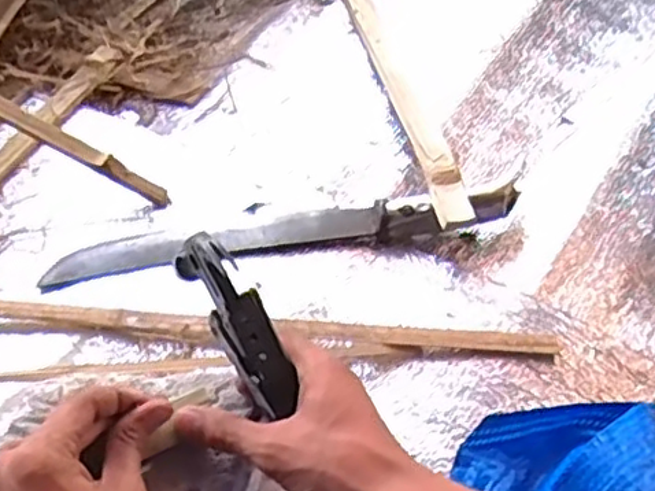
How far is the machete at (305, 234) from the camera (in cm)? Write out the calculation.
Edges: (46, 270), (517, 201)
Physical size ~ 38.5 cm
Size in pixels = sqrt((517 - 46)**2 + (270 - 201)**2) = 476 px
Focal length ~ 810 px
Distance from the camera = focal length * physical size / size in pixels = 810 * 38.5 / 476 = 65.5 cm
